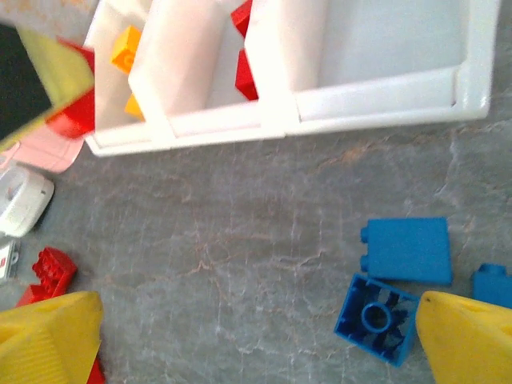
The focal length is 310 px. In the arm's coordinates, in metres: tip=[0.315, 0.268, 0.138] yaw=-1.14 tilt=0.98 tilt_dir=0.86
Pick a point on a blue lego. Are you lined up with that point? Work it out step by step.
Blue lego: pixel (378, 316)
Spot straight below the gripper: (344, 312)
Error right in the picture ~ 0.014 m
Error up in the picture ~ -0.002 m
Picture right, in the arm's axes = (cos(yaw), sin(yaw)) = (cos(-1.14), sin(-1.14)) = (0.418, -0.909)
Picture up, in the arm's axes = (-sin(yaw), cos(yaw)) = (0.909, 0.418)
Move = error right * picture right + error up * picture up = 0.014 * (0.418, -0.909) + (-0.002) * (0.909, 0.418) = (0.004, -0.014) m
Goal = tip + move = (0.315, 0.268) + (0.004, -0.014) = (0.319, 0.254) m
Length of the move = sqrt(0.004**2 + (-0.014)**2) = 0.015 m
Lined up (within 0.02 m)? 0.015 < 0.02, so yes
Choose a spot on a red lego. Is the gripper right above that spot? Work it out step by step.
Red lego: pixel (244, 83)
Spot straight below the gripper: (344, 312)
Error right in the picture ~ -0.063 m
Error up in the picture ~ 0.173 m
Picture right, in the arm's axes = (cos(yaw), sin(yaw)) = (cos(-1.14), sin(-1.14)) = (0.418, -0.909)
Picture up, in the arm's axes = (-sin(yaw), cos(yaw)) = (0.909, 0.418)
Move = error right * picture right + error up * picture up = -0.063 * (0.418, -0.909) + 0.173 * (0.909, 0.418) = (0.131, 0.130) m
Goal = tip + move = (0.315, 0.268) + (0.131, 0.130) = (0.446, 0.398) m
Length of the move = sqrt(0.131**2 + 0.130**2) = 0.185 m
Lined up (within 0.02 m)? 0.185 >= 0.02, so no
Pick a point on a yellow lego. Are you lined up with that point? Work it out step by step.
Yellow lego: pixel (126, 43)
Spot straight below the gripper: (344, 312)
Error right in the picture ~ -0.196 m
Error up in the picture ~ 0.267 m
Picture right, in the arm's axes = (cos(yaw), sin(yaw)) = (cos(-1.14), sin(-1.14)) = (0.418, -0.909)
Picture up, in the arm's axes = (-sin(yaw), cos(yaw)) = (0.909, 0.418)
Move = error right * picture right + error up * picture up = -0.196 * (0.418, -0.909) + 0.267 * (0.909, 0.418) = (0.161, 0.290) m
Goal = tip + move = (0.315, 0.268) + (0.161, 0.290) = (0.476, 0.558) m
Length of the move = sqrt(0.161**2 + 0.290**2) = 0.332 m
Lined up (within 0.02 m)? 0.332 >= 0.02, so no
